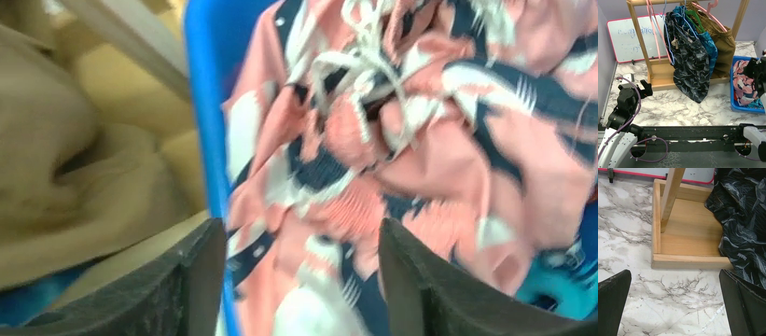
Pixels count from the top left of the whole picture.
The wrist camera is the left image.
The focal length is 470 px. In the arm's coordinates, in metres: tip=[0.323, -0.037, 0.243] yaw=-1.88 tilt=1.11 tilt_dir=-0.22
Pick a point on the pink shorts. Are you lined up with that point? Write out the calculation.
Pink shorts: at (423, 123)
Where the gripper would land if lowered vertically: (351, 249)
Gap right in the image ≈ 0.043 m
Gap up in the image ≈ 0.065 m
Image right, in the arm's axes = (cos(yaw), sin(yaw)) = (cos(-1.88), sin(-1.88)) = (-0.304, -0.953)
Image up, in the arm's axes = (-sin(yaw), cos(yaw)) = (0.953, -0.304)
Move = gap right × image right + gap up × image up = 0.043 × (-0.304, -0.953) + 0.065 × (0.953, -0.304) = (0.049, -0.061) m
Goal = tip + move = (0.323, -0.037) + (0.049, -0.061) = (0.372, -0.098) m
Distance to move = √(0.049² + (-0.061)²) = 0.078 m
Lined up (within 0.02 m)? 0.078 ≥ 0.02, so no
